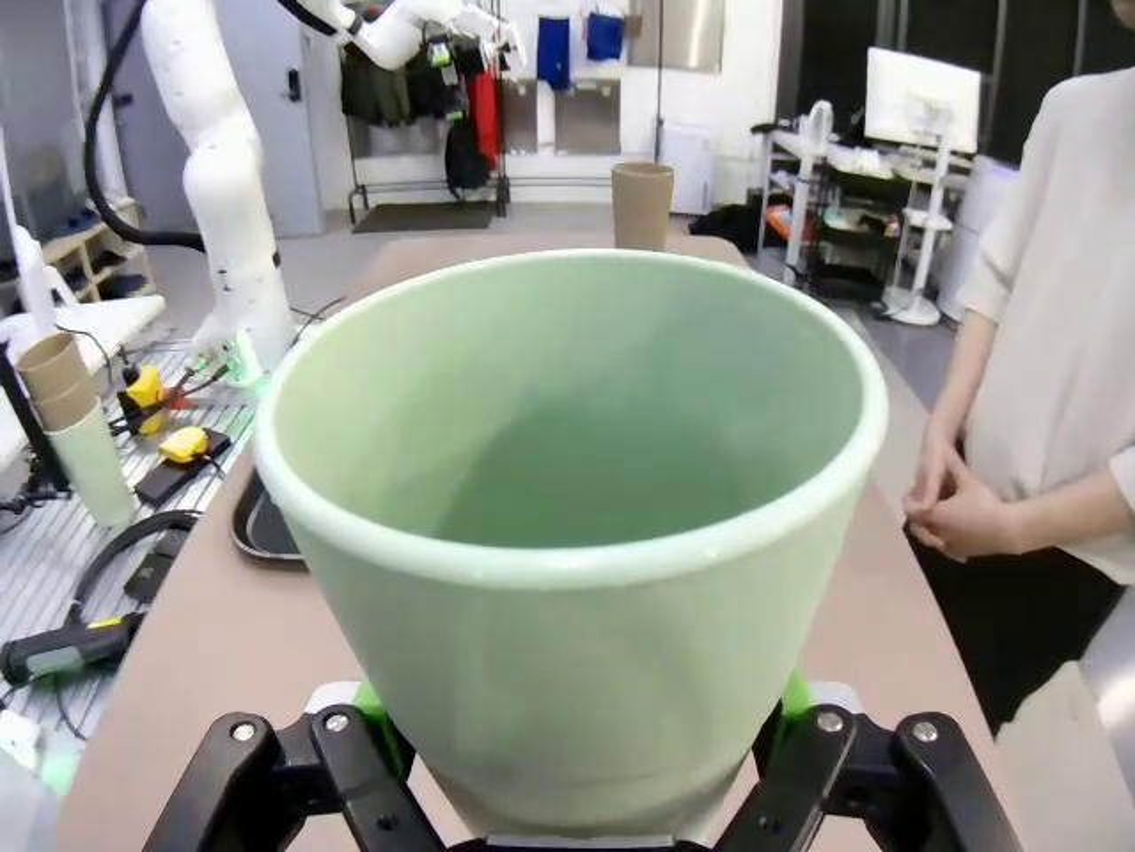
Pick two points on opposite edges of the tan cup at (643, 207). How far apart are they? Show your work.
True size ~ 7.4 cm
Edge pixels: (614, 207), (669, 207)
Apparent size = 669 - 614 = 55 px
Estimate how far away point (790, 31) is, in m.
3.51
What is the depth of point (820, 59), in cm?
364.1
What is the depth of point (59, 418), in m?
0.57
